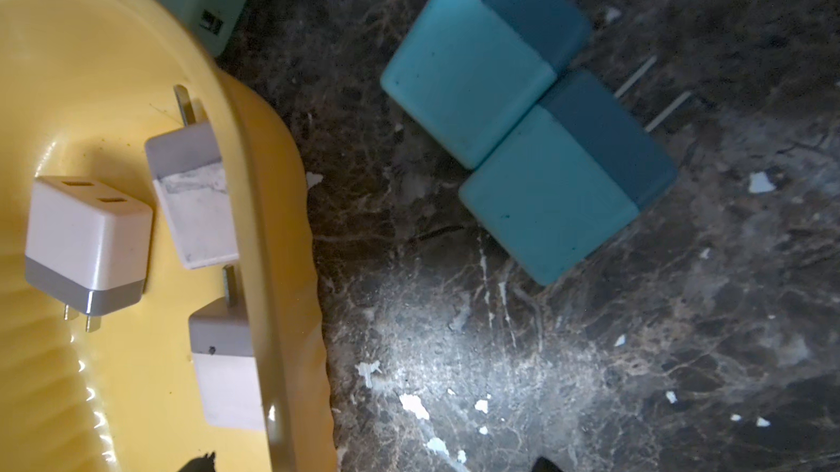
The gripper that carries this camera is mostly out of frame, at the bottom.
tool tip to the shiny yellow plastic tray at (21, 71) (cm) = 16.3
